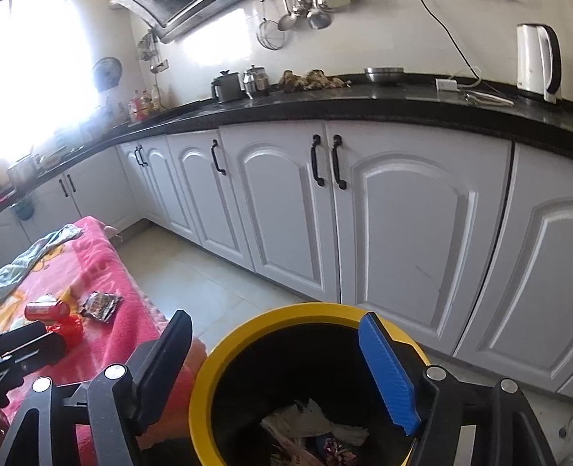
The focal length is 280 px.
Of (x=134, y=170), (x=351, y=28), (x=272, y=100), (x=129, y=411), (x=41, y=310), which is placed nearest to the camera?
(x=129, y=411)

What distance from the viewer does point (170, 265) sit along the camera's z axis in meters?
1.445

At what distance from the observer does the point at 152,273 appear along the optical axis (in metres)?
1.415

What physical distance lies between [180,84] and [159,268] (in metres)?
1.312

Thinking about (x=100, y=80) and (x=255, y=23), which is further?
(x=100, y=80)

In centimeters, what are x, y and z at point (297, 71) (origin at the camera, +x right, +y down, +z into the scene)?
(5.5, -74.7, 112.9)

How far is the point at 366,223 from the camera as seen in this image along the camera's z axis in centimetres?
63.8

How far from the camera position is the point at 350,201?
63.9cm

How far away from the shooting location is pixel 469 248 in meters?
0.481

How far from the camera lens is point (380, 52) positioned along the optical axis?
0.854 meters

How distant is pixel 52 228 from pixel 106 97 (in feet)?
3.994

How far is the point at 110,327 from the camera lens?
1.035 feet

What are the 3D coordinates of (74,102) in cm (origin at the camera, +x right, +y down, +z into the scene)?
(-172.4, -110.5, 159.4)

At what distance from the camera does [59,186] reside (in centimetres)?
132.1

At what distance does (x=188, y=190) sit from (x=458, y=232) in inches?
40.99

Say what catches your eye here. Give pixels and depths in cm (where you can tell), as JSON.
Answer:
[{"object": "light blue cloth", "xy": [15, 274]}, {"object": "white cabinets", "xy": [413, 238], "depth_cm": 57.0}]

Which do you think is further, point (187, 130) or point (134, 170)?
point (134, 170)

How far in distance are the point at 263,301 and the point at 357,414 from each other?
766 millimetres
